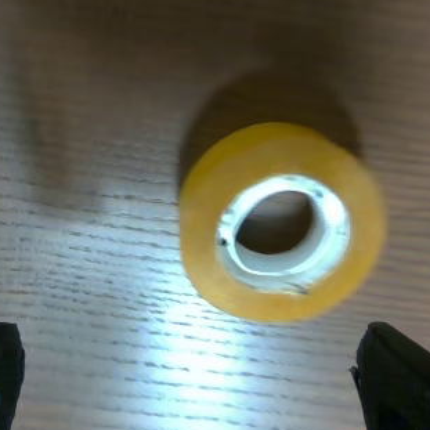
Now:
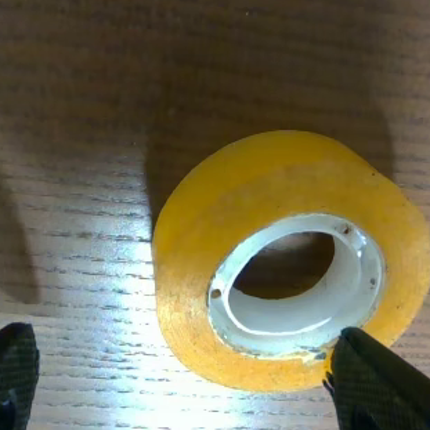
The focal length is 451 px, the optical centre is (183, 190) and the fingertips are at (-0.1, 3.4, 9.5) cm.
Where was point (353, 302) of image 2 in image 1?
[327, 250]
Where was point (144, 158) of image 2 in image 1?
[176, 139]
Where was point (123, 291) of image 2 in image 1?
[156, 245]
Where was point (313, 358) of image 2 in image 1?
[298, 294]
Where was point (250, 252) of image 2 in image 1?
[247, 207]
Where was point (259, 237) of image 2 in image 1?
[254, 190]
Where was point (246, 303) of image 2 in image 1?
[249, 254]
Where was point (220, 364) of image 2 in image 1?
[227, 295]
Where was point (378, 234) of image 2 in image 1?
[342, 193]
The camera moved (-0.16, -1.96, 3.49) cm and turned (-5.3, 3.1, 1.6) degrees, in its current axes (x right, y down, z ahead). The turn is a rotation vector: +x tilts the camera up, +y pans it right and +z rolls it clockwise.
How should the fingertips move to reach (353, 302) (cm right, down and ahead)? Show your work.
Same point in image 1: (327, 250)
Lens distortion: small
Without the rotation = (327, 250) rotated by (5.3, -3.1, -1.6) degrees = (301, 204)
Disparity in y = 204 - 302 = -98 px
Pixels from centre = 204 - 190 = 14 px
Depth = (focal length * move down - pixels from centre * move ahead) / disparity = (451 * (-1.96) - 14 * 3.49) / (-98) = (-883.96 - 48.86) / (-98) = -932.82 / (-98) = 9.5 cm
Right of the camera = (x - centre x) * depth / focal length = (353 - 183) * 9.5 / 451 = 3.6 cm
Down from the camera = (y - centre y) * depth / focal length = (302 - 190) * 9.5 / 451 = 2.4 cm
From the fingertips = (right, down, depth) - fingertips = (3.6, 2.4, 9.5) - (-0.1, 3.4, 9.5) = (3.7, -1.0, 0.0) cm
Between the fingers? maybe
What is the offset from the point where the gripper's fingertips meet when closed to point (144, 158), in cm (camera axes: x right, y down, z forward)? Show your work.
Same point in image 1: (176, 139)
Lens distortion: small
Without the rotation = (176, 139) rotated by (5.3, -3.1, -1.6) degrees = (149, 97)
Disparity in y = 97 - 158 = -61 px
Pixels from centre = 97 - 190 = -93 px
Depth = (focal length * move down - pixels from centre * move ahead) / disparity = (451 * (-1.96) - (-93) * 3.49) / (-61) = (-883.96 - (-324.57)) / (-61) = -559.39 / (-61) = 9.2 cm
Right of the camera = (x - centre x) * depth / focal length = (144 - 183) * 9.2 / 451 = -0.8 cm
Down from the camera = (y - centre y) * depth / focal length = (158 - 190) * 9.2 / 451 = -0.7 cm
From the fingertips = (right, down, depth) - fingertips = (-0.8, -0.7, 9.2) - (-0.1, 3.4, 9.5) = (-0.7, -4.1, -0.3) cm
Between the fingers? no
